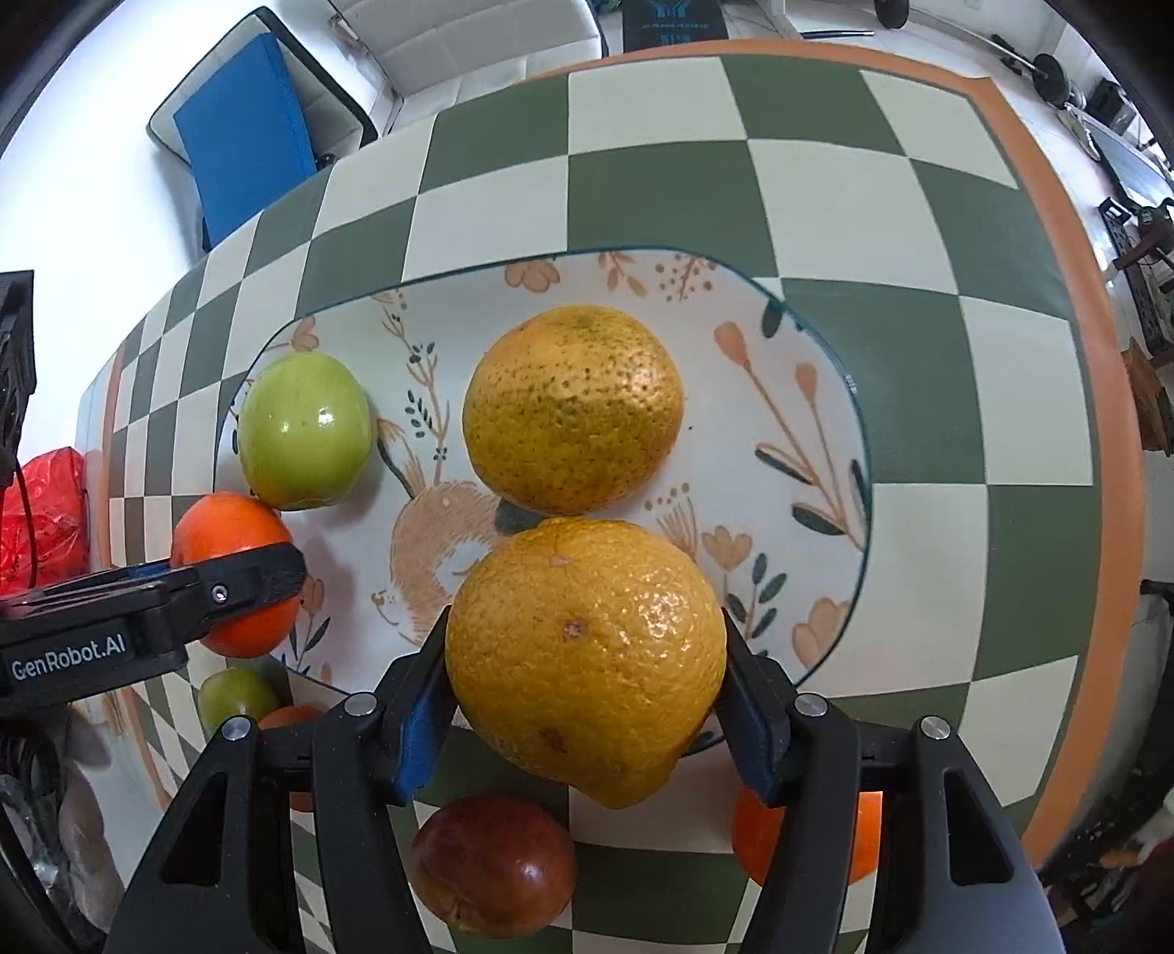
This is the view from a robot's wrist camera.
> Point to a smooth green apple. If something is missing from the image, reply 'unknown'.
(x=305, y=430)
